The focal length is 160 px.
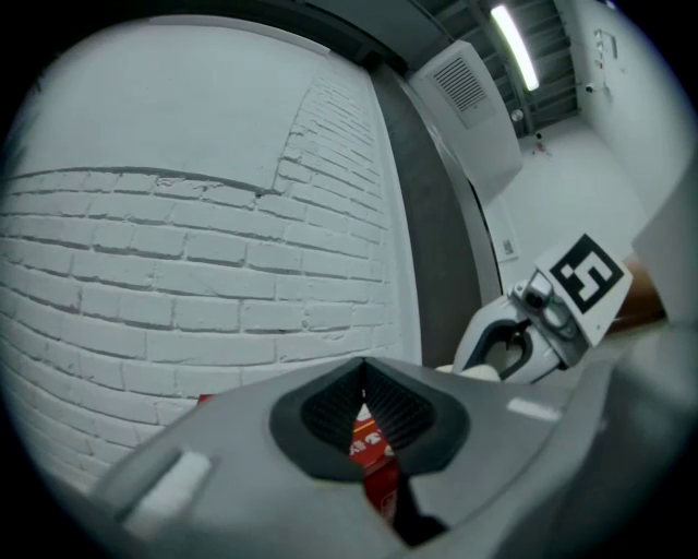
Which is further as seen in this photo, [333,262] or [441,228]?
[441,228]

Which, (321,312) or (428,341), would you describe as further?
(428,341)

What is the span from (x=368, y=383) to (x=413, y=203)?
607 mm

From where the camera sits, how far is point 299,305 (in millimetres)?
338

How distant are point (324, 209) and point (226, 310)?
33.5 cm

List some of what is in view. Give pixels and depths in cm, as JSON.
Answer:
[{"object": "brick wall", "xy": [219, 252], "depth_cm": 26.3}]

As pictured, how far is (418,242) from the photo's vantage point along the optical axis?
1.738 ft

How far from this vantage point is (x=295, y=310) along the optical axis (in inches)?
13.01

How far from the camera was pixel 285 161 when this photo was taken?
0.373 m

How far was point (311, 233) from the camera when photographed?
1.270 ft

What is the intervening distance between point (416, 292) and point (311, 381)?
502 mm

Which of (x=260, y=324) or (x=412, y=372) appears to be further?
(x=260, y=324)

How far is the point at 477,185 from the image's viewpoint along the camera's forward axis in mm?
2100

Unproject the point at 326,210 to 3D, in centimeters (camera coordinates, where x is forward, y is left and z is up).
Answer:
(42.5, 7.2, 18.2)

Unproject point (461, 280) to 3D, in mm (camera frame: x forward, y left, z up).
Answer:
(402, -298, -8)

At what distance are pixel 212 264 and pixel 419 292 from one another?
550 mm

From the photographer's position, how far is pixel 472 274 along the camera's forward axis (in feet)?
1.240

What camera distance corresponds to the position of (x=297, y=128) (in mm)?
412
